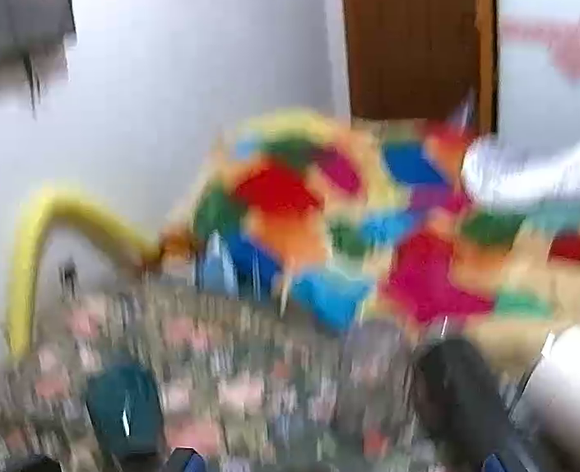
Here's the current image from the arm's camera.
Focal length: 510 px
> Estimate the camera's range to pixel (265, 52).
roughly 238.0 centimetres
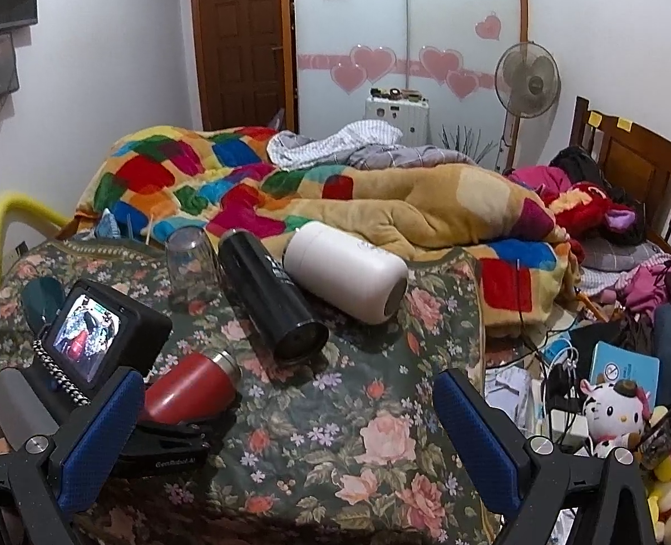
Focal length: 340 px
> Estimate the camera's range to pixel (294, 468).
roughly 26.4 centimetres
